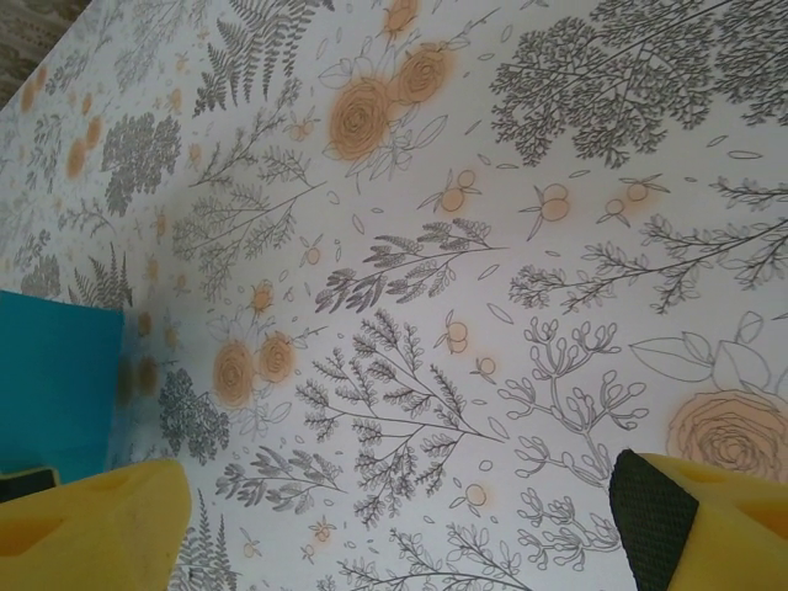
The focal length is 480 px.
1. Which way should I jog the tool to line it up with the teal-blue paper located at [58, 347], left or right?
left
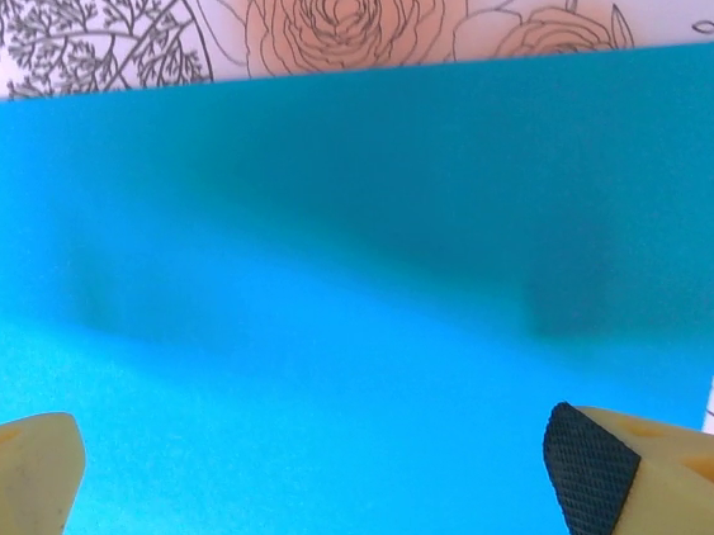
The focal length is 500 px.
2. Which way should I jog the tool to line it up with the paper located at [10, 18], left or right?
left
